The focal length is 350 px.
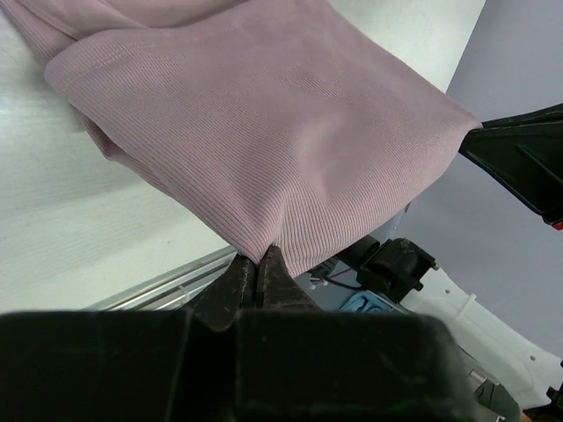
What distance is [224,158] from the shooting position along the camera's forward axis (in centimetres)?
14.7

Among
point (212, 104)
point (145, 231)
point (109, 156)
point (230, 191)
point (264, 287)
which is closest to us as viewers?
point (264, 287)

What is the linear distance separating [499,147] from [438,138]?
0.055m

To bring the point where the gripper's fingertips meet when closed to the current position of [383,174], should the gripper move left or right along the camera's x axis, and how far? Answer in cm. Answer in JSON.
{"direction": "right", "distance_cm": 6.1}

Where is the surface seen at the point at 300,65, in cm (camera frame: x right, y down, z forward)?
(1.6, -9.1, 21.1)

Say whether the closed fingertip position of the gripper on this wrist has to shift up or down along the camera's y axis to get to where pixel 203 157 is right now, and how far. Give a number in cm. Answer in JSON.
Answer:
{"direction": "up", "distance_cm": 4.0}

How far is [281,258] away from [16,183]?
170mm

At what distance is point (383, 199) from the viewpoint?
17.7 centimetres

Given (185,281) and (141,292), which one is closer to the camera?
(141,292)

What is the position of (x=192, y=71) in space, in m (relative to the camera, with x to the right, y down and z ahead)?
(-0.043, -0.075, 0.179)

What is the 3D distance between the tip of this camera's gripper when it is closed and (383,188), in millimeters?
73

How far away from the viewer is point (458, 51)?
1.837 feet

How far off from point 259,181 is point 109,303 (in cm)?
22.5

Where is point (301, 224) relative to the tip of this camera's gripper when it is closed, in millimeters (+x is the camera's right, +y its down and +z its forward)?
(17, -12, 1)

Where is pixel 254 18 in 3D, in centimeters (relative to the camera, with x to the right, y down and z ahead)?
(-1.3, -13.1, 22.8)

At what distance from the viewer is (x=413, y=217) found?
0.802 meters

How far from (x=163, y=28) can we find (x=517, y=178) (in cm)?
24.8

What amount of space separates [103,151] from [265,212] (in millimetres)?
112

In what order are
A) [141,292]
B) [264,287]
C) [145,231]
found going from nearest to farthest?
[264,287] → [145,231] → [141,292]

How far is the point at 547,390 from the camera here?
41.1cm

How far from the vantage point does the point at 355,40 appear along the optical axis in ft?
0.803

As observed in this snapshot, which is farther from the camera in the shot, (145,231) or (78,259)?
(145,231)

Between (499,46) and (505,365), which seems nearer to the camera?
(505,365)

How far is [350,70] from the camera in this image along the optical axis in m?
0.220

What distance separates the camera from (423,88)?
22.9 centimetres

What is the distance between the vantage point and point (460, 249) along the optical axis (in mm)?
747

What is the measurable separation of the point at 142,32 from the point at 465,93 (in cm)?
64.6
